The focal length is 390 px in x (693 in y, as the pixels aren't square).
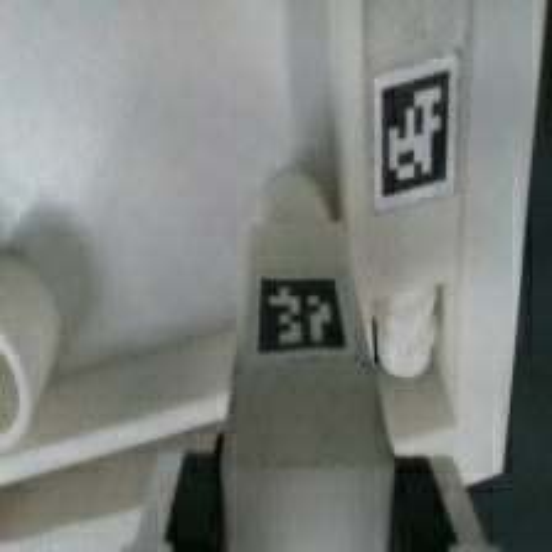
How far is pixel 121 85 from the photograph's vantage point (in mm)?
139

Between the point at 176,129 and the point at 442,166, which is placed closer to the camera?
the point at 442,166

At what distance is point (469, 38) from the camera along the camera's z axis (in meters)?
0.113

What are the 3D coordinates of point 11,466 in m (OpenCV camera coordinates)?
(-0.102, 0.042, 0.148)

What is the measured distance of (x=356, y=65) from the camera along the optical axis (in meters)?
0.114

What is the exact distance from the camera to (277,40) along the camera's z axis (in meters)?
0.137

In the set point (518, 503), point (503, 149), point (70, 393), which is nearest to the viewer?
point (503, 149)

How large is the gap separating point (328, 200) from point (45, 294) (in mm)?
114

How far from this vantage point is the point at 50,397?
0.533 feet

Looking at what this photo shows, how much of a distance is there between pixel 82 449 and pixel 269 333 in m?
0.107

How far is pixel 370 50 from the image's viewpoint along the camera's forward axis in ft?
0.371

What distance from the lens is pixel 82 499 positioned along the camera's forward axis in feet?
0.557

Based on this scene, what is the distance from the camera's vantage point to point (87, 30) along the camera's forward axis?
0.439 feet

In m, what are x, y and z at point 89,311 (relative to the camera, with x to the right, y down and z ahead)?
(-0.078, 0.009, 0.161)

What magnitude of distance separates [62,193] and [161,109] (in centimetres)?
4.3

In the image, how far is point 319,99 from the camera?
0.467ft

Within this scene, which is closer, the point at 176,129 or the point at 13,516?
the point at 176,129

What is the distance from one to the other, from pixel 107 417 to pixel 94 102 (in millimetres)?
68

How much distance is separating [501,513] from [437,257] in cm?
12.3

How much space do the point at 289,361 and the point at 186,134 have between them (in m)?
0.084

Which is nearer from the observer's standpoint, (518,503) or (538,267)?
(538,267)

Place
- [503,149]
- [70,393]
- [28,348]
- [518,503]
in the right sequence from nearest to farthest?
1. [503,149]
2. [28,348]
3. [70,393]
4. [518,503]

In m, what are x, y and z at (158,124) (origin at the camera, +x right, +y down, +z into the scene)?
(-0.044, -0.030, 0.143)
